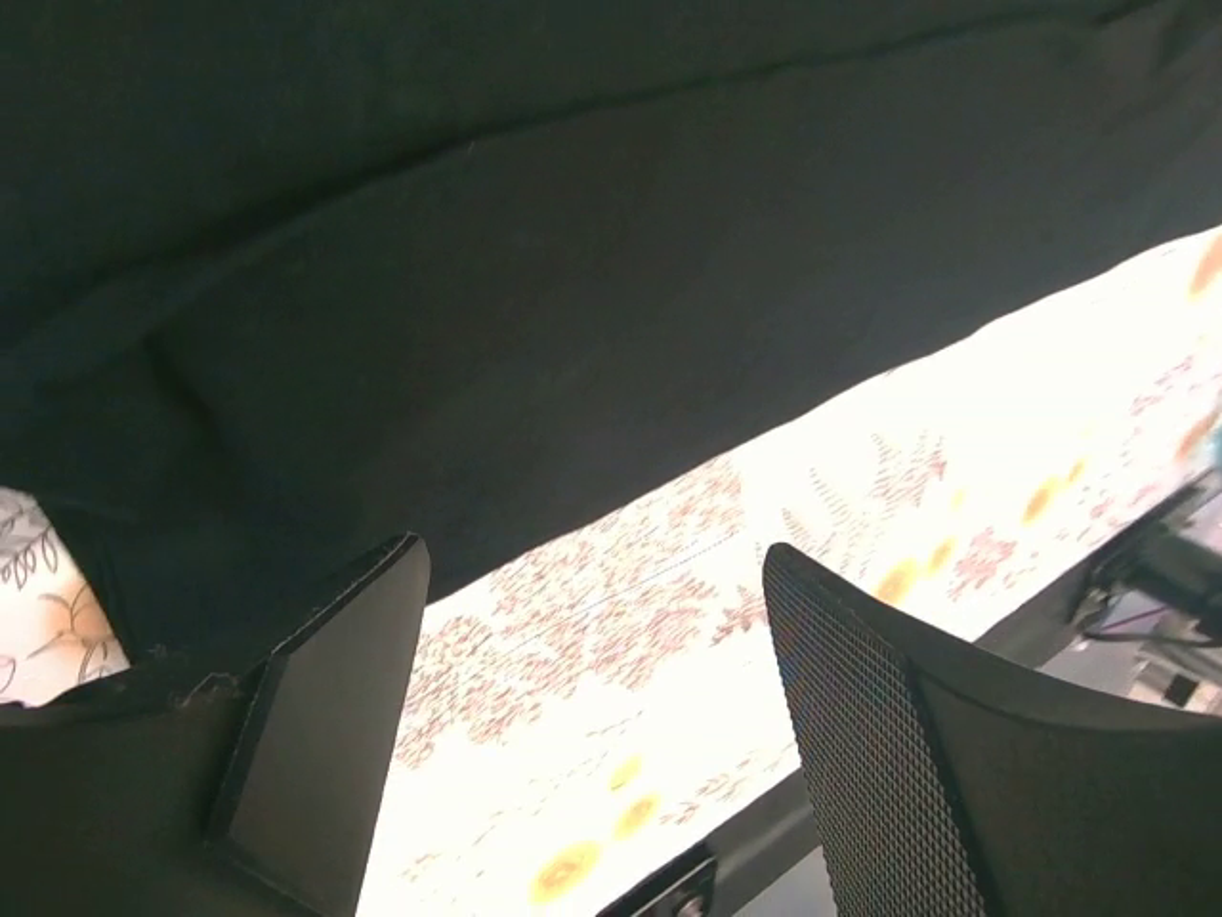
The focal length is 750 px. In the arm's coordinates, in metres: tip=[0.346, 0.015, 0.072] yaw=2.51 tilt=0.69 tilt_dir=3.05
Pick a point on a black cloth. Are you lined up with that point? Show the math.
Black cloth: pixel (375, 268)
Where the gripper would land, going straight down: (461, 441)
Error right in the image ~ -0.016 m
Error up in the image ~ 0.047 m
Image right, in the arm's axes = (cos(yaw), sin(yaw)) = (cos(2.51), sin(2.51)) = (-0.807, 0.590)
Image up, in the arm's axes = (-sin(yaw), cos(yaw)) = (-0.590, -0.807)
Move = error right * image right + error up * image up = -0.016 * (-0.807, 0.590) + 0.047 * (-0.590, -0.807) = (-0.015, -0.047) m
Target = tip + move = (0.346, 0.015) + (-0.015, -0.047) = (0.331, -0.032) m
Length of the move = sqrt((-0.015)**2 + (-0.047)**2) = 0.049 m
Lined up (within 0.02 m)? 0.049 >= 0.02, so no
